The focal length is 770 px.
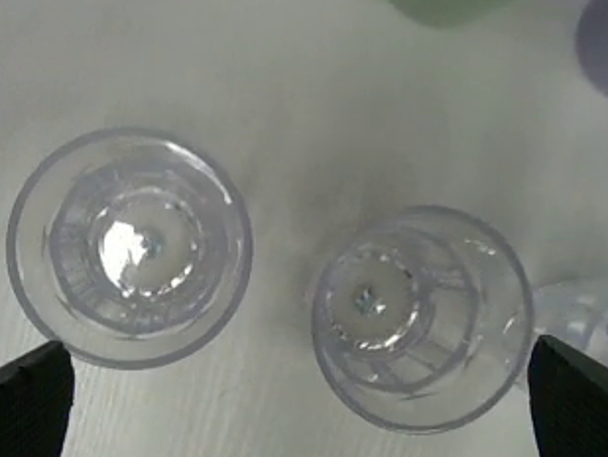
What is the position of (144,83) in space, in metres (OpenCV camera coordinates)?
(-0.072, -0.065, 0.353)

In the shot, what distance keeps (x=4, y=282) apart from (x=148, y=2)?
0.465 ft

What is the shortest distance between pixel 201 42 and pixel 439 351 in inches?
7.21

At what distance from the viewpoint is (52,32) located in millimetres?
347

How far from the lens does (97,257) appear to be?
34.9cm

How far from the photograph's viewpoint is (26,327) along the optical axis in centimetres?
34.4

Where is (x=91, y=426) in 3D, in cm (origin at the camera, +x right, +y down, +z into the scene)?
(-9.7, 9.0, 34.8)

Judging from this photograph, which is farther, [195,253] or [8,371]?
[195,253]

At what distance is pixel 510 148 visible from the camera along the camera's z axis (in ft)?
1.234

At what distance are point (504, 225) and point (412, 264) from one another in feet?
0.165

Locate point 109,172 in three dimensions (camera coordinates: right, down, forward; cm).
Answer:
(-8.8, -2.5, 35.0)

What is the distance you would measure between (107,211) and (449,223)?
0.156m

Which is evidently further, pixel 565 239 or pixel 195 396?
pixel 565 239

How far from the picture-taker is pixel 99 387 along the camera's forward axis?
1.143 feet

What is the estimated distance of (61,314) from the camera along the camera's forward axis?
34.6cm

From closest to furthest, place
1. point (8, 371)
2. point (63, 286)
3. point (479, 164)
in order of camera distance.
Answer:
point (8, 371) → point (63, 286) → point (479, 164)

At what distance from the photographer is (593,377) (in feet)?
0.386

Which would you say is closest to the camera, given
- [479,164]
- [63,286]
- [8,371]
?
[8,371]

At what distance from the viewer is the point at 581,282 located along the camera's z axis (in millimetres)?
380

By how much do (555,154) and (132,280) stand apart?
8.35 inches

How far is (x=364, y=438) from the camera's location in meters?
0.365

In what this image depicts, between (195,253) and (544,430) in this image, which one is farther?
(195,253)

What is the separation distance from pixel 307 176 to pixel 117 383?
0.130 m
